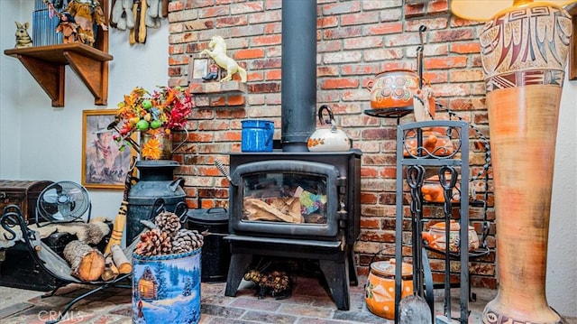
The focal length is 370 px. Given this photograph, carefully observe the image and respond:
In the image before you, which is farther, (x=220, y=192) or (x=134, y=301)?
(x=220, y=192)

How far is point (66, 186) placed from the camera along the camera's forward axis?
7.51 ft

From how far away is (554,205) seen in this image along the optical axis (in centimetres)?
169

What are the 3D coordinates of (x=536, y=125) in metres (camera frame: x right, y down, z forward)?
(0.74, -0.11, 1.10)

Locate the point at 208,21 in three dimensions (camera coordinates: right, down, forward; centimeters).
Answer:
(-51, -90, 238)

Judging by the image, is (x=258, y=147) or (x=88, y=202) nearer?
(x=258, y=147)

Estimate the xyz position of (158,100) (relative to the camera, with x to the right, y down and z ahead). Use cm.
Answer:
(-77, -36, 220)

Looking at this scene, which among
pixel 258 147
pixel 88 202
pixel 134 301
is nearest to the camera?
pixel 134 301

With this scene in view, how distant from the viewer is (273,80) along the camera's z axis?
7.38 ft

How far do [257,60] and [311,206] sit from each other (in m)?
1.05

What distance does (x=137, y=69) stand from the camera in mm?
2525

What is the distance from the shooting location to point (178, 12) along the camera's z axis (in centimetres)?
243

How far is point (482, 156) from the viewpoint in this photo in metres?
1.92

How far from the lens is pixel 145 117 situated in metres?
2.14

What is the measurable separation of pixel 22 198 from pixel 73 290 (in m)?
0.80

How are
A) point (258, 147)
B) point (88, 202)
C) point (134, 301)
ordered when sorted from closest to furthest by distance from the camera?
1. point (134, 301)
2. point (258, 147)
3. point (88, 202)

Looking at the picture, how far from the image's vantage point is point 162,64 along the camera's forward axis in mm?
2482

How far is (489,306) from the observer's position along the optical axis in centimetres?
124

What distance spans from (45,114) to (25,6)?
822 millimetres

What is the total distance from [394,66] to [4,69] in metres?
2.71

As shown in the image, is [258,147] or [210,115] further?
[210,115]

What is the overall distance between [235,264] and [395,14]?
158 cm

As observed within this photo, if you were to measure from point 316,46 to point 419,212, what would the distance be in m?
1.21
